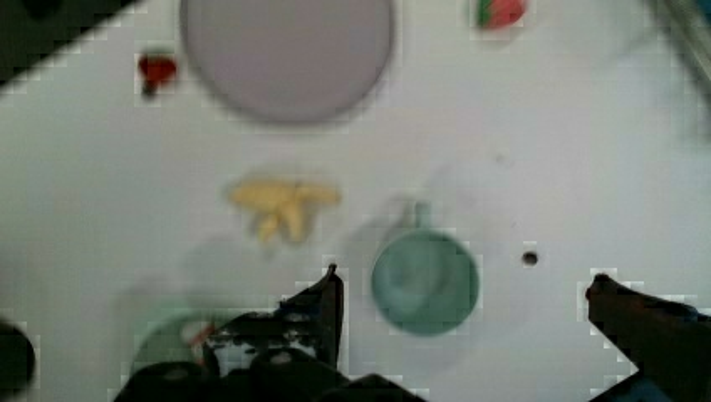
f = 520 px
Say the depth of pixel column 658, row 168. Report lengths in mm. Somewhere near 601 millimeters.
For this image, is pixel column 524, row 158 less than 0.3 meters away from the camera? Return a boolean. False
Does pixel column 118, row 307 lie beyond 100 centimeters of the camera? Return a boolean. False
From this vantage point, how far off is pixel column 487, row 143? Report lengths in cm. Approximately 60.8 centimeters.
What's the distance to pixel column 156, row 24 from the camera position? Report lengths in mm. Around 598 millimeters.
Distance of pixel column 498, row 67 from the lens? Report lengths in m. About 0.611 meters from the camera.
